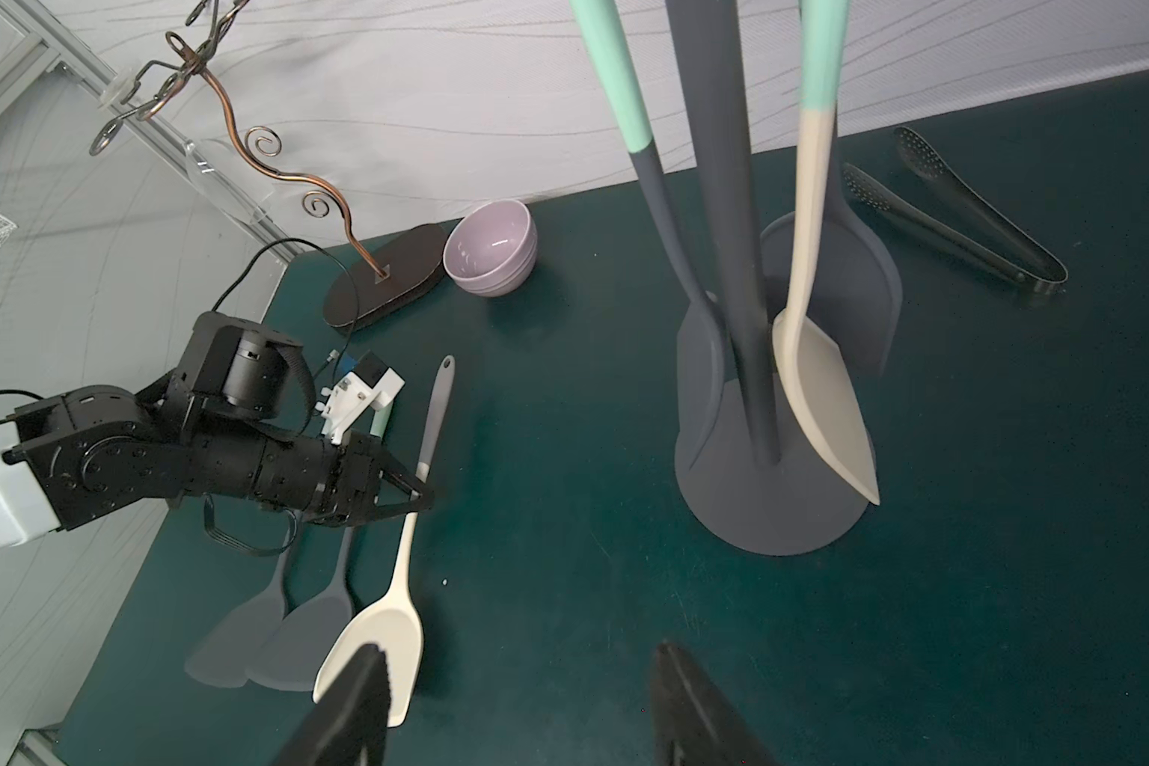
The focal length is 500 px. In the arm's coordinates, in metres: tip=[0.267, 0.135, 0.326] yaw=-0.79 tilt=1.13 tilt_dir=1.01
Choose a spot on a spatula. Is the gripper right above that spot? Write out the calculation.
Spatula: at (387, 625)
Spot straight below the gripper: (724, 743)
Offset right in the picture ≈ -0.273 m
Offset up in the picture ≈ 0.084 m
Picture right, in the arm's axes = (cos(yaw), sin(yaw)) = (cos(-0.79), sin(-0.79)) = (0.704, -0.710)
Picture up, in the arm's axes = (-sin(yaw), cos(yaw)) = (0.710, 0.704)
Move = offset right · picture right + offset up · picture up = -0.273 · (0.704, -0.710) + 0.084 · (0.710, 0.704) = (-0.133, 0.253) m
Goal = tip + move = (0.267, 0.135) + (-0.133, 0.253) = (0.134, 0.388) m
Length of the move = √((-0.133)² + 0.253²) = 0.286 m
Lined up (within 0.02 m)? 0.286 ≥ 0.02, so no
